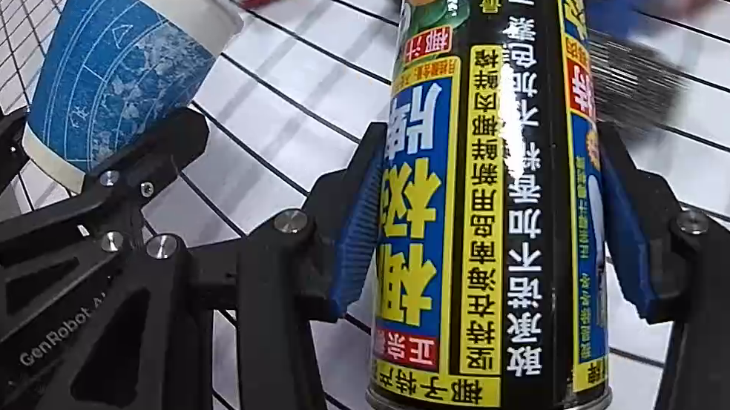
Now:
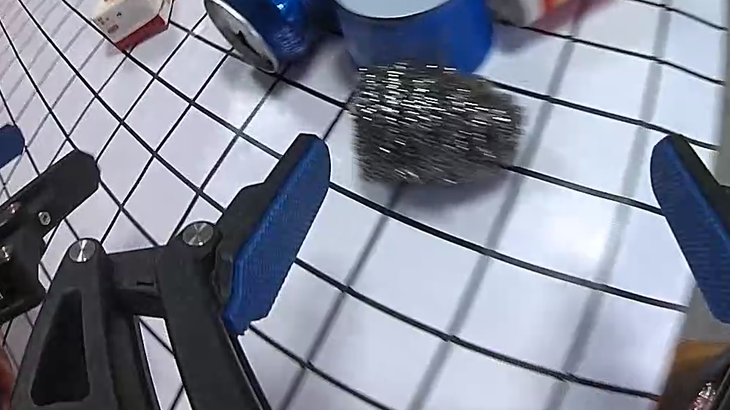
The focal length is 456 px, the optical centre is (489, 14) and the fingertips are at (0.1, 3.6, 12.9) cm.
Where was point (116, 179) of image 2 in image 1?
[256, 135]
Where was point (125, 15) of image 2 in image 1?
out of view
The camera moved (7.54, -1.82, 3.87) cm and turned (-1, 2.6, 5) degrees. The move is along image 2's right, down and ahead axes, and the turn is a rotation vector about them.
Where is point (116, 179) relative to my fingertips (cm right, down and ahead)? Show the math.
Match in image 1: (256, 135)
Lens distortion: too large to triangulate
Estimated depth: about 17.9 cm
Right of the camera: about -21.0 cm
Down from the camera: about 9.2 cm
From the fingertips = (right, down, depth) - fingertips = (-21.0, 9.2, 17.9) - (0.1, 3.6, 12.9) = (-21.1, 5.6, 5.0) cm
Would closing now pinch that exact spot? no
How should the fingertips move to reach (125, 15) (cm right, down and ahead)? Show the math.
Match in image 1: out of view, so can't triangulate
Estimated depth: about 23.2 cm
Right of the camera: about -24.3 cm
Down from the camera: about 0.1 cm
From the fingertips = (right, down, depth) - fingertips = (-24.3, 0.1, 23.2) - (0.1, 3.6, 12.9) = (-24.4, -3.5, 10.3) cm
Would closing now pinch that exact spot? no
